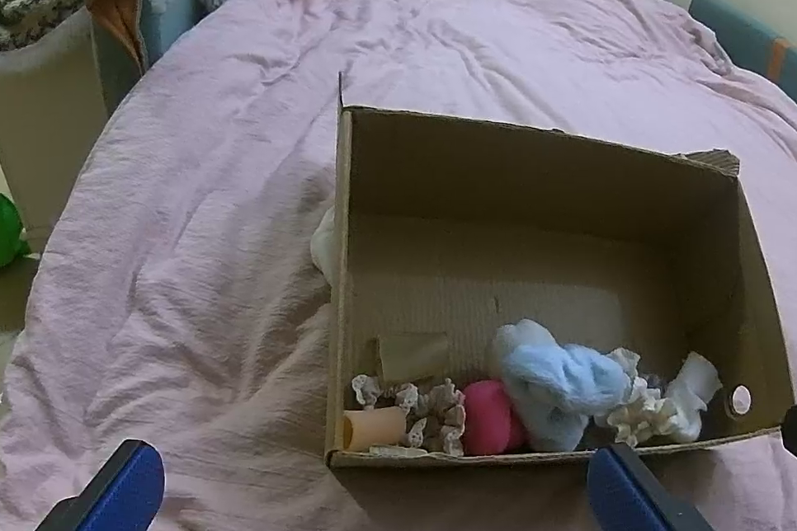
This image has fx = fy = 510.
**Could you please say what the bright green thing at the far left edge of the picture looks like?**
It is a smooth, rounded bright green object, only partly in view.

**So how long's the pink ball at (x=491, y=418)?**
4.3 centimetres.

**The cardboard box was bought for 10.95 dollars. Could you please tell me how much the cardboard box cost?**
10.95 dollars

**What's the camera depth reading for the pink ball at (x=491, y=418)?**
27.1 centimetres.

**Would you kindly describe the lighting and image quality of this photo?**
The lighting is rather dim and the image looks slightly soft and grainy, though the main objects are clear.

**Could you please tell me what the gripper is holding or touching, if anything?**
Nothing that can be seen

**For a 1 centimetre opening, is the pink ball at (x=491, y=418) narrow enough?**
No.

